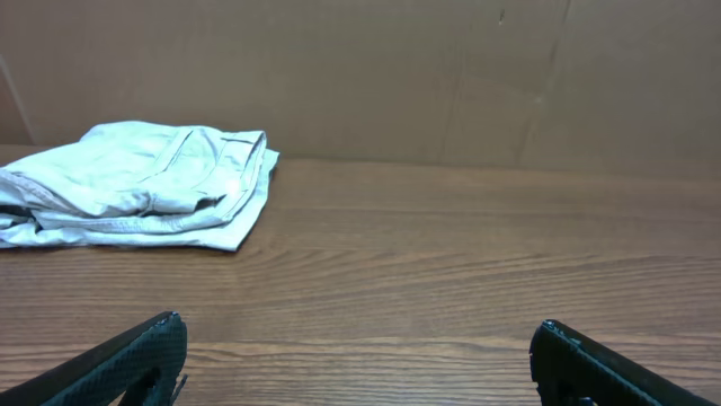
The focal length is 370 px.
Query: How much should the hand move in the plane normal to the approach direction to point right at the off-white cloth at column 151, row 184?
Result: 24.0 centimeters left / 9.0 centimeters down.
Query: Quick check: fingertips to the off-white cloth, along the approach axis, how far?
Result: 31.2 centimeters.
